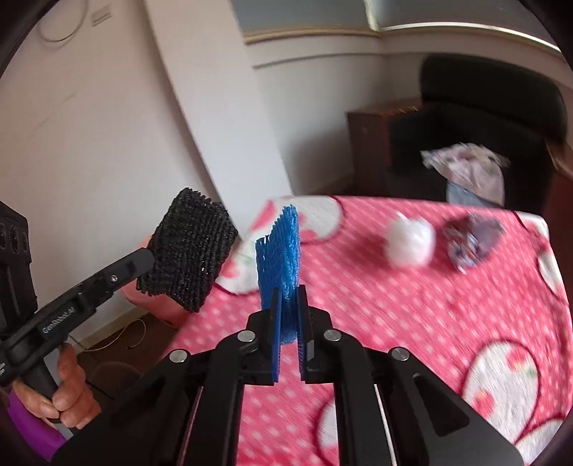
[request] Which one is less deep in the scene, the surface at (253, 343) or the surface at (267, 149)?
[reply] The closer one is the surface at (253, 343).
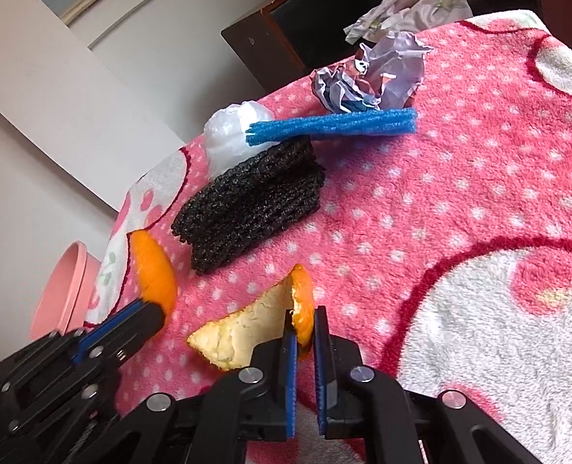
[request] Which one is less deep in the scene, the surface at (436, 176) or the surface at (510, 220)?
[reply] The closer one is the surface at (510, 220).
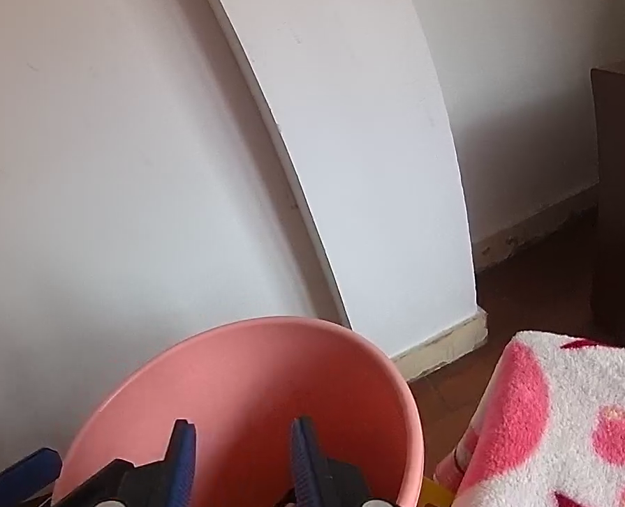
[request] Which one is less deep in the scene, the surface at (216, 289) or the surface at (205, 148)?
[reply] The closer one is the surface at (205, 148).
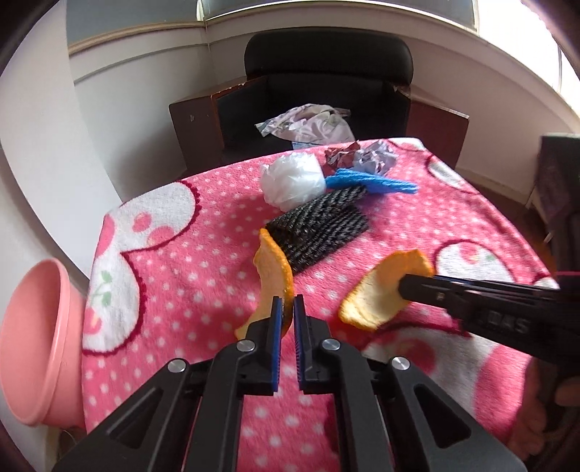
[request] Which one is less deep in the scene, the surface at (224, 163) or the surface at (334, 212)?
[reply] The closer one is the surface at (334, 212).
